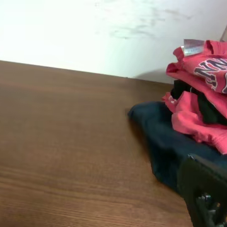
larger camera distance the spot at (18, 103) or the red shirt near (226, 89): The spot at (18, 103).
3D dist the red shirt near (226, 89) to the spot at (132, 208): 0.218 m.
depth at the spot at (74, 212): 0.254 m.
measured depth of the spot at (226, 176): 0.078 m.
the spot at (132, 208) distance to camera: 0.278 m.
the spot at (140, 95) z distance from camera: 0.555 m.
